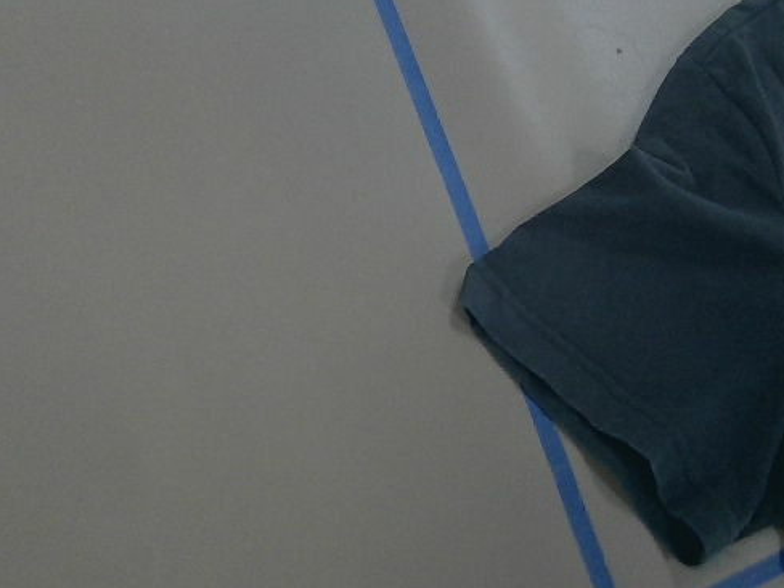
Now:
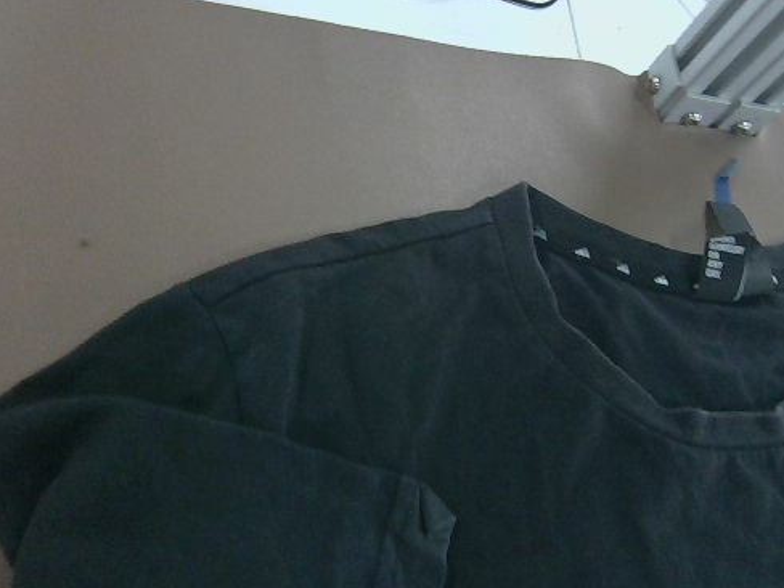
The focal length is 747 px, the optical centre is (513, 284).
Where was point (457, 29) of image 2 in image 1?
out of view
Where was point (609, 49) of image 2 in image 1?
out of view
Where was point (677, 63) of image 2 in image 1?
out of view
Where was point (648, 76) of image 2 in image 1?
out of view
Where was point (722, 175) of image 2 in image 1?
out of view
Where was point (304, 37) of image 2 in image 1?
out of view
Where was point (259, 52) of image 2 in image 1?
out of view
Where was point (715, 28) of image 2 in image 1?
out of view
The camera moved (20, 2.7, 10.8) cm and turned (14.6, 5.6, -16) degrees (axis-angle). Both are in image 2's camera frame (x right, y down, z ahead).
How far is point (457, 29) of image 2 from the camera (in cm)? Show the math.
Match in image 1: out of view, so can't triangulate
Depth ≈ 51.2 cm
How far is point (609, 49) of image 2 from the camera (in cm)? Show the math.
Match in image 1: out of view, so can't triangulate
Depth ≈ 56.5 cm
